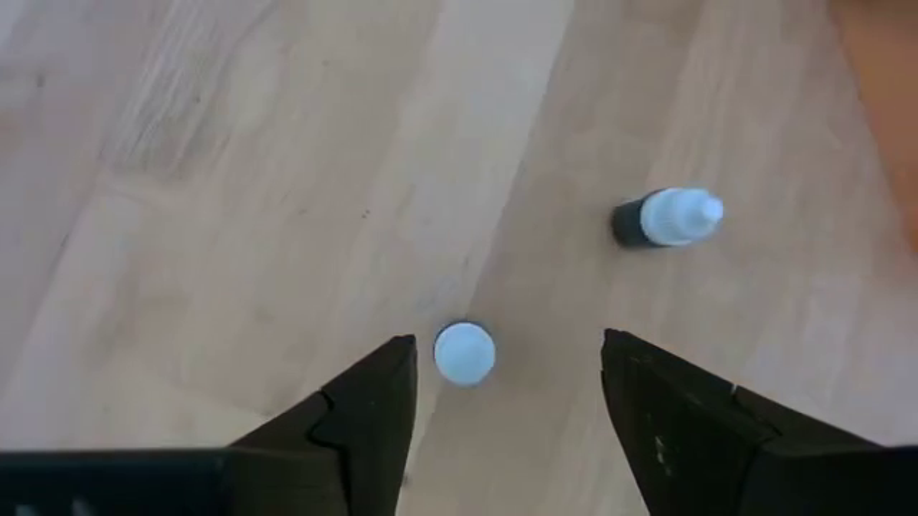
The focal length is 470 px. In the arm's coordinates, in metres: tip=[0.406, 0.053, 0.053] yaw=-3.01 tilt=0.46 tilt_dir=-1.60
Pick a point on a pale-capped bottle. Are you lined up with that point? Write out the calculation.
Pale-capped bottle: pixel (462, 353)
Going straight down, the gripper lands at: (489, 337)
Offset right in the image ≈ -0.009 m
Offset up in the image ≈ -0.004 m
Image right, in the arm's axes = (cos(yaw), sin(yaw)) = (cos(-3.01), sin(-3.01)) = (-0.991, -0.131)
Image up, in the arm's axes = (-sin(yaw), cos(yaw)) = (0.131, -0.991)
Move = offset right × image right + offset up × image up = -0.009 × (-0.991, -0.131) + (-0.004) × (0.131, -0.991) = (0.008, 0.005) m
Goal = tip + move = (0.406, 0.053) + (0.008, 0.005) = (0.414, 0.058) m
Length of the move = √(0.008² + 0.005²) = 0.009 m
Lined up (within 0.02 m)? 0.009 < 0.02, so yes
